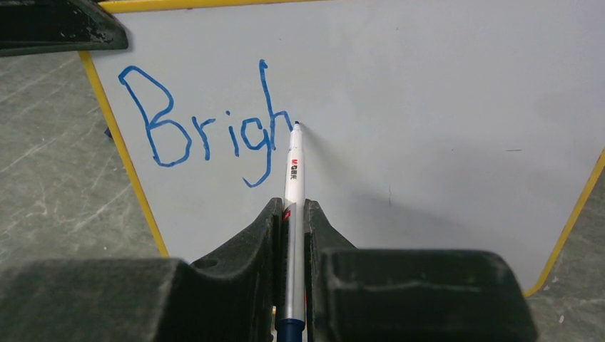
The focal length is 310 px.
Q: the depth at point <270, 310> in millimetres? Tell me briefly.
A: Roughly 98 millimetres from the viewpoint.
Q: How far is point <60, 227> from where the picture was taken in millimetres? Tell me briefly.
A: Point <60, 227> sits about 372 millimetres away.
Q: Checking: how far is point <536, 246> from point <302, 218> in millimetres? Tell me briefly.
A: Looks like 244 millimetres.
